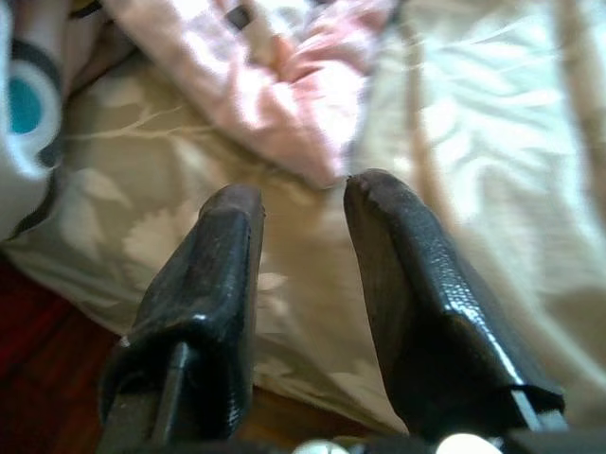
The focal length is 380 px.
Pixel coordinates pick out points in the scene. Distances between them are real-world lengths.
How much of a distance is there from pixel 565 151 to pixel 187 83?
0.643ft

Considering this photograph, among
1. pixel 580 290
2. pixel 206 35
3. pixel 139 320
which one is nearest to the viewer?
pixel 139 320

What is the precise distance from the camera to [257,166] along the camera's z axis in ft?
0.666

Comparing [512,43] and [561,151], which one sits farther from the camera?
[512,43]

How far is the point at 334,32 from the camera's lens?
0.207 metres

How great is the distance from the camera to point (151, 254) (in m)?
0.228

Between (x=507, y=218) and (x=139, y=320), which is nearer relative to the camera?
(x=139, y=320)

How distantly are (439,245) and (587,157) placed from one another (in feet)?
0.558

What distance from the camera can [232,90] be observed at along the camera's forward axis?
0.197 metres

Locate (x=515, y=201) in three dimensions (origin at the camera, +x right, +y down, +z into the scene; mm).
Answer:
(102, -10, 174)

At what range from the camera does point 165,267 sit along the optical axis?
0.066 meters

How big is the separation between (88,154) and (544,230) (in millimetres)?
241

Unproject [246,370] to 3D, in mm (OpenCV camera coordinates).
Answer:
(-9, 27, 68)

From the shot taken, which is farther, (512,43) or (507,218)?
(512,43)

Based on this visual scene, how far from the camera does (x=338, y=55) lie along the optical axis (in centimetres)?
20.1

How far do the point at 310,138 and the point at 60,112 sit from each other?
12.9 centimetres

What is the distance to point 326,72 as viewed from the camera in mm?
196

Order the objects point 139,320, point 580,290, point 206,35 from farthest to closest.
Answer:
point 206,35 → point 580,290 → point 139,320

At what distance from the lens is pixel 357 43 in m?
0.205

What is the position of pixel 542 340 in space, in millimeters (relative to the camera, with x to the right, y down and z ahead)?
(107, 51, 163)

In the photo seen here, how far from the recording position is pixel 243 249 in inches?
2.58

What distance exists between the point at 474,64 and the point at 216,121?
0.151m

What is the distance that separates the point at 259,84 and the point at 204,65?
0.100 feet
